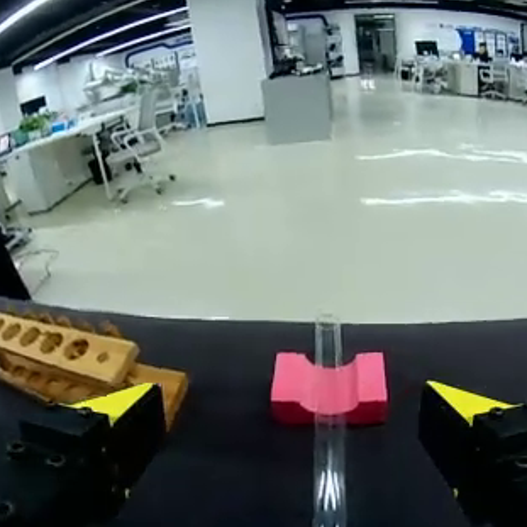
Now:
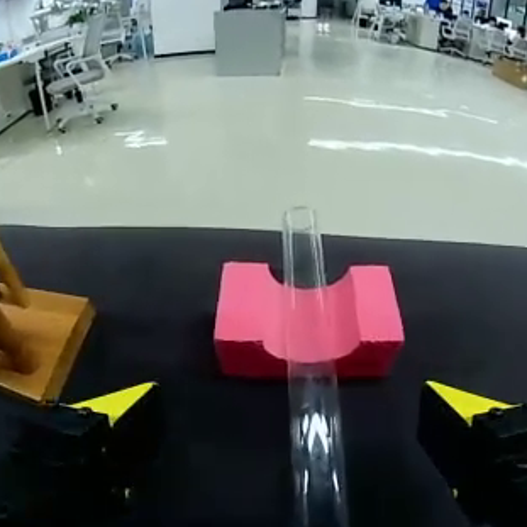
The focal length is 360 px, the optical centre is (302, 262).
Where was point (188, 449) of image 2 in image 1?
[252, 467]
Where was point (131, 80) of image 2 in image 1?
[186, 149]
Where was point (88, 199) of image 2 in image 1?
[155, 267]
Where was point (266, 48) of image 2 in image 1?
[315, 113]
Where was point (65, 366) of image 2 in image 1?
[169, 417]
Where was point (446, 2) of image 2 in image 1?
[481, 44]
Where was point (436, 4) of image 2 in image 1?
[471, 48]
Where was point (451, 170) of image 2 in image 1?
[499, 219]
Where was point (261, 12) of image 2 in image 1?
[306, 78]
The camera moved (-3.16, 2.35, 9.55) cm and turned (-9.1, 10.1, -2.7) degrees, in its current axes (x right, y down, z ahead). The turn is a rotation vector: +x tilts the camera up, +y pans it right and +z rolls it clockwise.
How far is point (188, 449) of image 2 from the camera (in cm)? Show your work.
In image 1: (252, 467)
Lens distortion: too large to triangulate
Depth by eye ≈ 13.5 cm
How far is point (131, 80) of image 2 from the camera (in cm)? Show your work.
In image 1: (186, 149)
Lens distortion: too large to triangulate
Depth by eye ≈ 332.2 cm
